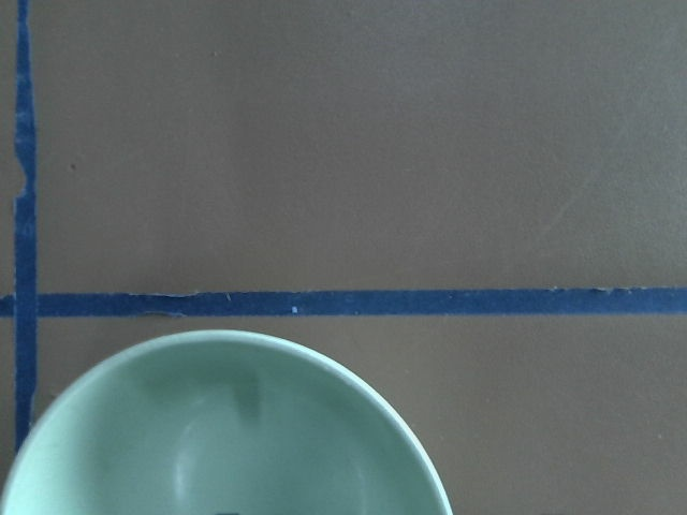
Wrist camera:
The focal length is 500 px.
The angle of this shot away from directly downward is 5 deg.
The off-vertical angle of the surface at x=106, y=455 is 40 deg.
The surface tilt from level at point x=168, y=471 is 29 deg.
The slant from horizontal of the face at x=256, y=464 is 4 deg.
